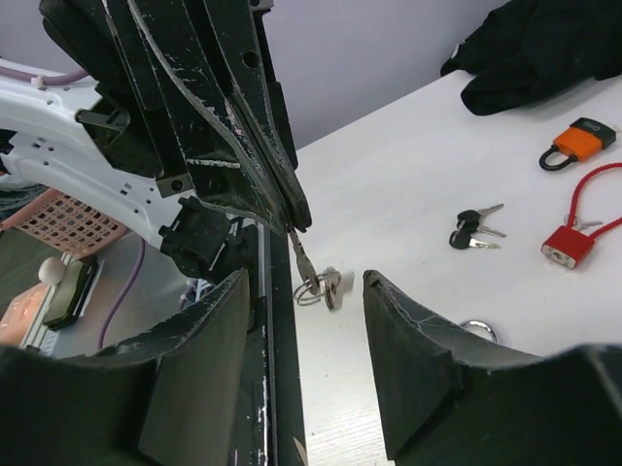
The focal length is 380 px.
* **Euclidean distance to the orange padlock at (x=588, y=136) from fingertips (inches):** 16.9
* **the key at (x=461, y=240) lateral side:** right
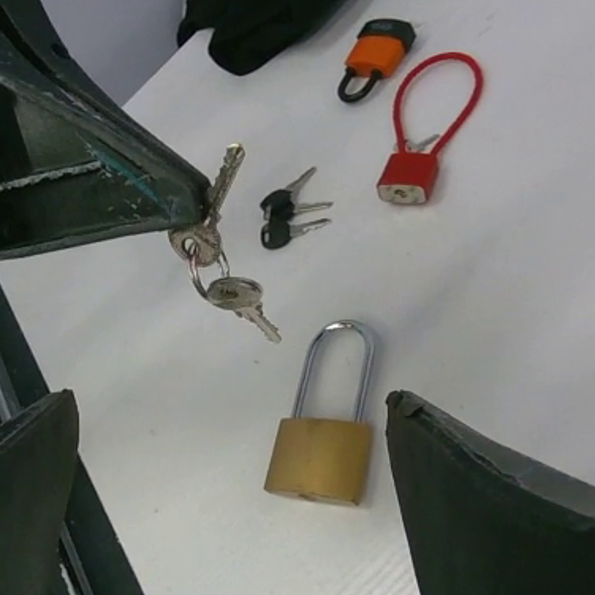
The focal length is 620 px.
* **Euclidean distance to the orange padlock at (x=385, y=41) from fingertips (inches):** 16.9
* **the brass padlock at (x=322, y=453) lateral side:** right
